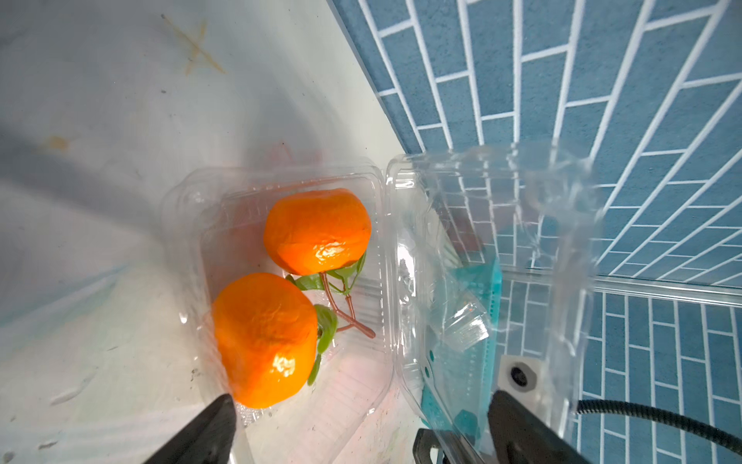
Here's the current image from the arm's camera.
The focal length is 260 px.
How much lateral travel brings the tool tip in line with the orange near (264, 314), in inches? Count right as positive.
-1.8
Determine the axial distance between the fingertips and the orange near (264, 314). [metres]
0.030
